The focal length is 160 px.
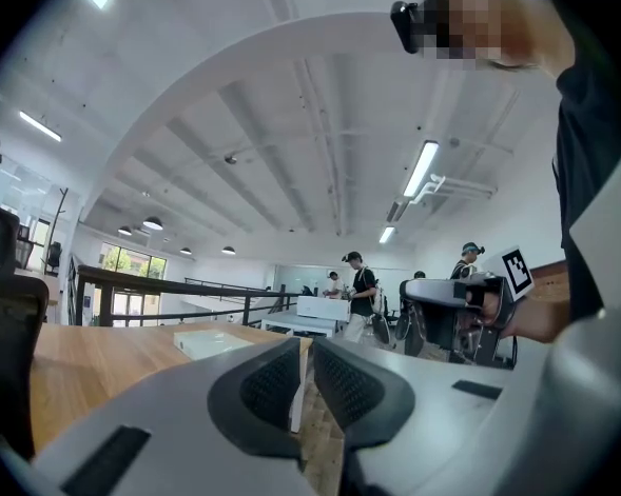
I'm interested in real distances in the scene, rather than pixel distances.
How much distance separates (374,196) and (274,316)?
3.68m

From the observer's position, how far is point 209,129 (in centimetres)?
244.0

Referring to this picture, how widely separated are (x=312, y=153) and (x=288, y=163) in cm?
64.8

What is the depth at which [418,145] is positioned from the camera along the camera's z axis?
7.259ft

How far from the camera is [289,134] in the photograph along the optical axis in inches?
101.45

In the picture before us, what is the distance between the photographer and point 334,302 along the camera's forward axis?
74.67 inches

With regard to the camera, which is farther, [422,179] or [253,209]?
[253,209]

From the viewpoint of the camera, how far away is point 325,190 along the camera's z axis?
4180 millimetres

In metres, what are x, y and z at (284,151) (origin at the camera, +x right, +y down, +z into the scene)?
(-0.527, -1.989, 2.992)

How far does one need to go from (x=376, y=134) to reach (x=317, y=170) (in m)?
1.54

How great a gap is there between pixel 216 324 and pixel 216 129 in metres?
3.45

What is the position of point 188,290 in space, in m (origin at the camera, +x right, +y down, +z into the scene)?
(-0.910, 0.305, 0.989)

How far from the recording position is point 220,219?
20.126 feet

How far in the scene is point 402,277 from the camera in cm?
567.7

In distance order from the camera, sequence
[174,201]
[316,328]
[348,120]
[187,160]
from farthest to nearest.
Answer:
1. [174,201]
2. [187,160]
3. [348,120]
4. [316,328]

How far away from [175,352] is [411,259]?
7.01m

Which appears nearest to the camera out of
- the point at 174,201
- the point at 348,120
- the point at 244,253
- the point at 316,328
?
the point at 316,328

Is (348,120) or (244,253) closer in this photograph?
(348,120)

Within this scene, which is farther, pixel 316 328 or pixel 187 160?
pixel 187 160

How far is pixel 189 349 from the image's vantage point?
0.47 m

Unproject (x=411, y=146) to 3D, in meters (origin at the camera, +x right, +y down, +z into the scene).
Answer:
(1.747, -1.774, 2.281)

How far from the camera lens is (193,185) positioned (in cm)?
416.1

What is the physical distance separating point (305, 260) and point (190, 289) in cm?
557.5
